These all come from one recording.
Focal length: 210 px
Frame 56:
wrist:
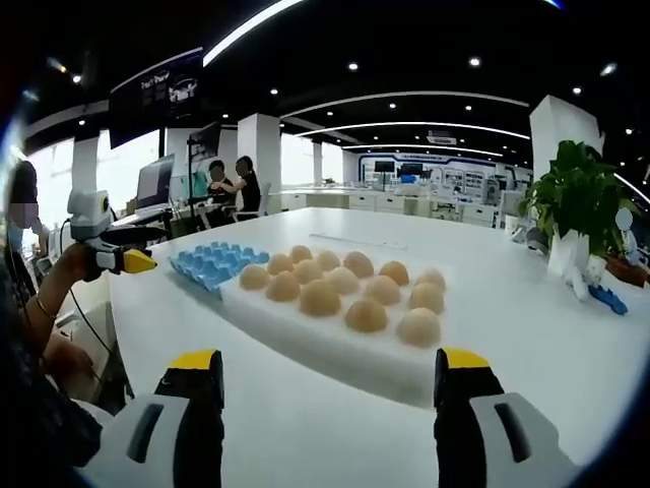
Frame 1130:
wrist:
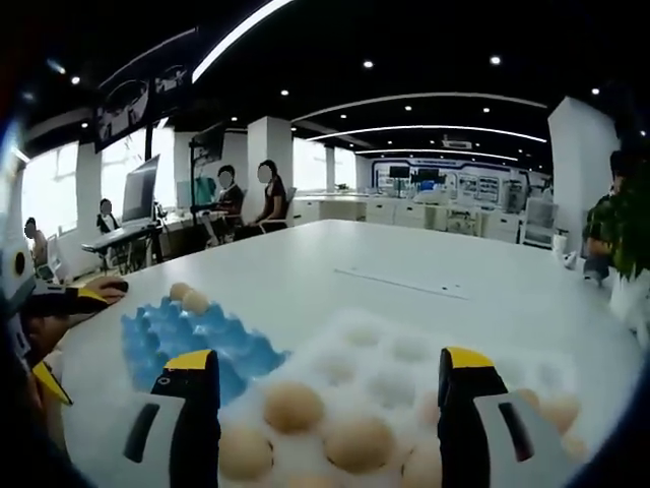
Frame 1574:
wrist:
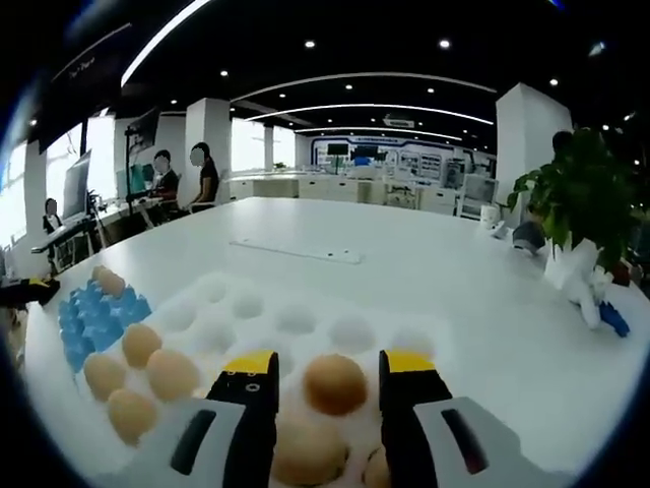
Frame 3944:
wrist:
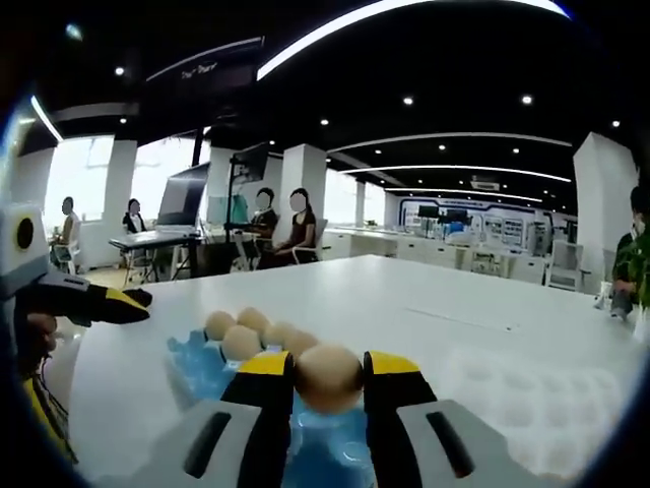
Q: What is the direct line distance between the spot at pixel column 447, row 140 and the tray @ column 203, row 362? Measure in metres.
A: Approx. 4.87 meters
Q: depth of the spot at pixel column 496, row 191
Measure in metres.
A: Approx. 4.69 meters
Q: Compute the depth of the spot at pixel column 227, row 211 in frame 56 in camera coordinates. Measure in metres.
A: Approx. 2.55 meters
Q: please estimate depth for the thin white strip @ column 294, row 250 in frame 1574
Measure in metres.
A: Approx. 0.43 meters
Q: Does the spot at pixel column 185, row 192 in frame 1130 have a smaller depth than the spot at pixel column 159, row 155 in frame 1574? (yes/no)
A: No
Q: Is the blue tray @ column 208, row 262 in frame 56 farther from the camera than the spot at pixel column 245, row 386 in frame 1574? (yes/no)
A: Yes
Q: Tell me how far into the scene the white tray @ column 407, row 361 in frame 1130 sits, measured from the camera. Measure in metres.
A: Approx. 0.17 meters
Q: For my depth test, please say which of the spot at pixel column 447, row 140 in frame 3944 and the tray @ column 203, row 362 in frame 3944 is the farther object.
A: The spot at pixel column 447, row 140 in frame 3944
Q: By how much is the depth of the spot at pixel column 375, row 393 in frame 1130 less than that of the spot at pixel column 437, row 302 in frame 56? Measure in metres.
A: 0.07 meters
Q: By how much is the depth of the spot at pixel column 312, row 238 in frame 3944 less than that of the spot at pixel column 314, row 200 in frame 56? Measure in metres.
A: 1.25 meters
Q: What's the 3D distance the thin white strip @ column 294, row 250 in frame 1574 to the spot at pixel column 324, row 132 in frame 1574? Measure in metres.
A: Approx. 6.98 meters
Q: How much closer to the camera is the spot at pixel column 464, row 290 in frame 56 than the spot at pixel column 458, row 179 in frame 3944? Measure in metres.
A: 5.03 meters
